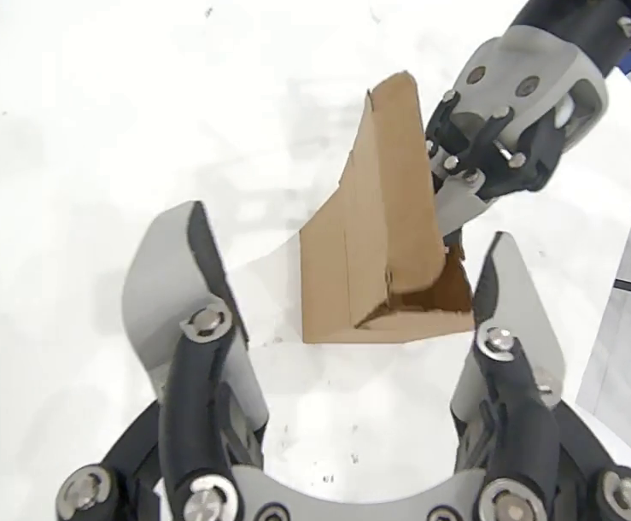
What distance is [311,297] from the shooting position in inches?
10.46

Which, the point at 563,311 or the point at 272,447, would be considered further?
the point at 563,311

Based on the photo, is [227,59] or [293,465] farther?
[227,59]

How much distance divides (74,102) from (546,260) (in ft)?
1.327

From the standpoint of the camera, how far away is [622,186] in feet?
1.452

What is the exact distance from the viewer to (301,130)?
12.70 inches

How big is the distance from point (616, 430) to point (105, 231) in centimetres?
156.1

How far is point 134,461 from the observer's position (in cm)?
8.3

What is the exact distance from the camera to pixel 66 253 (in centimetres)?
24.7

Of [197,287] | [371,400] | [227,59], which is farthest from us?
[227,59]

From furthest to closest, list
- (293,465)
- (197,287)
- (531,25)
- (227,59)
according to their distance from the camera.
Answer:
(227,59) > (293,465) > (531,25) > (197,287)

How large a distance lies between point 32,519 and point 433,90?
0.428 m

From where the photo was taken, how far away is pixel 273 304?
0.915 ft

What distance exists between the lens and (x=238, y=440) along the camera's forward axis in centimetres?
7.9

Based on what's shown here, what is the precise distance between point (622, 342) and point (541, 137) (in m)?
1.543

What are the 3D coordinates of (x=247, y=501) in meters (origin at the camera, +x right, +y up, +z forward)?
(-0.010, -0.037, 0.064)

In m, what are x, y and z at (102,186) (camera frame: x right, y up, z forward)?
(-0.133, 0.046, 0.263)

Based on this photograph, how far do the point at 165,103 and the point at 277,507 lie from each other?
0.290 metres

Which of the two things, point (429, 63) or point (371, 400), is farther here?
point (429, 63)

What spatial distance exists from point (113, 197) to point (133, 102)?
0.071 m

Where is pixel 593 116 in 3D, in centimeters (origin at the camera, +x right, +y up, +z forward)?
(13.2, 6.8, 17.8)

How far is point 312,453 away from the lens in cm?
26.0

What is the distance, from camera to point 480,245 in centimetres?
34.9
